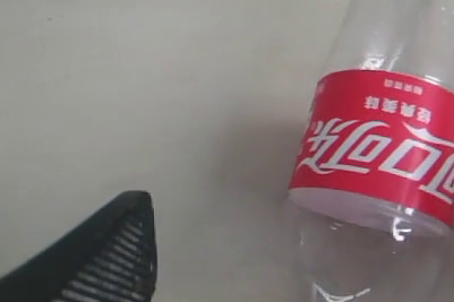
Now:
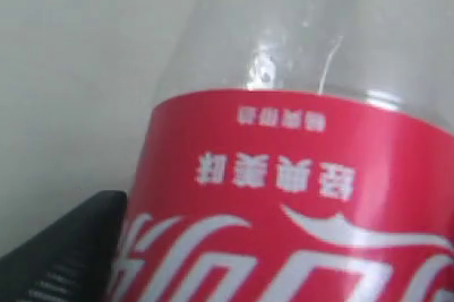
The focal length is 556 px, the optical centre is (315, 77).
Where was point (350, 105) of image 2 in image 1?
[431, 85]
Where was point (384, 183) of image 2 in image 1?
[442, 119]
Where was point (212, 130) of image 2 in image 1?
[372, 88]
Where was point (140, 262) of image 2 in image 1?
[337, 136]
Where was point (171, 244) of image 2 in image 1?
[354, 131]
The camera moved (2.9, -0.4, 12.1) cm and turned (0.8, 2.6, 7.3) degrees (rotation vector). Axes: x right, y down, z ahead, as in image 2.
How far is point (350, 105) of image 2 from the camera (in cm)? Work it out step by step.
In image 1: (431, 85)
Lens distortion: small
Without the rotation = (431, 85) rotated by (-0.8, -2.6, -7.3) degrees = (406, 80)
Shift in x = 406 − 350 = 56 px
Pixels from centre = 406 − 315 = 91 px
Depth = (focal length × move right − pixels from centre × move ahead) / shift = (556 × 2.9 − 91 × 12.1) / 56 = (1612.4 − 1101.1) / 56 = 511.3 / 56 = 9.1 cm
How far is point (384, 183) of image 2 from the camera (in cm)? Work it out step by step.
In image 1: (442, 119)
Lens distortion: small
Without the rotation = (442, 119) rotated by (-0.8, -2.6, -7.3) degrees = (421, 112)
Shift in y = 112 − 183 = -71 px
Pixels from centre = 112 − 77 = 35 px
Depth = (focal length × move down − pixels from centre × move ahead) / shift = (556 × (-0.4) − 35 × 12.1) / (-71) = (-222.4 − 423.5) / (-71) = -645.9 / (-71) = 9.1 cm
